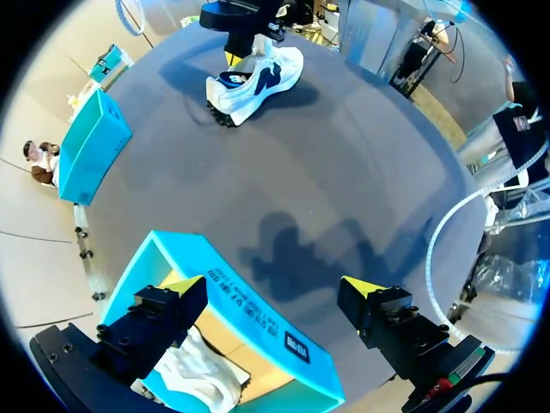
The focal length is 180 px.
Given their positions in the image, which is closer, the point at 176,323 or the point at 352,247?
the point at 176,323

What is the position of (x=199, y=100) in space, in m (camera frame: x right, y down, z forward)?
(-0.197, -0.295, 0.391)

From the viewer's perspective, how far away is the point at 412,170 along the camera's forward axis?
1.055 feet

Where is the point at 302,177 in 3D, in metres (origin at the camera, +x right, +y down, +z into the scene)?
(0.055, -0.063, 0.337)

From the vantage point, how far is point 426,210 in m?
0.306

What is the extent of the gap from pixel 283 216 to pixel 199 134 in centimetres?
26.8

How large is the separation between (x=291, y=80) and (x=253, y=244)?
0.383 m

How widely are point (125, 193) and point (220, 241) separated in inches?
12.49

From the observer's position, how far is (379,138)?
33.8cm

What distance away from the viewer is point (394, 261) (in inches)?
11.72

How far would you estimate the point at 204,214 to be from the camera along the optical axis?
0.340m

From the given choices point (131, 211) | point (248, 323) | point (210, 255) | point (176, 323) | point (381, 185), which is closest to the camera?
point (176, 323)

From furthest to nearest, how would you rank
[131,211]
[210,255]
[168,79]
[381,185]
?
[168,79] > [131,211] > [381,185] > [210,255]

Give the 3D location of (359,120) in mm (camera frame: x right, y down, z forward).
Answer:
(198, -207, 348)

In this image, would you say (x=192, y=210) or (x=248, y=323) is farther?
(x=192, y=210)

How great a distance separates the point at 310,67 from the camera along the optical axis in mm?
383

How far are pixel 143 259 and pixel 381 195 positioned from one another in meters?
0.429

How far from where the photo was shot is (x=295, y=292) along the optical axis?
0.305 meters

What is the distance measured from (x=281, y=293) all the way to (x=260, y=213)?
15.2cm

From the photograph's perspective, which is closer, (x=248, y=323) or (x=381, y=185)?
(x=248, y=323)

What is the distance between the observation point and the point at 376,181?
1.065ft

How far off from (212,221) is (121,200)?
0.303 m

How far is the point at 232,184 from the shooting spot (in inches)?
13.58
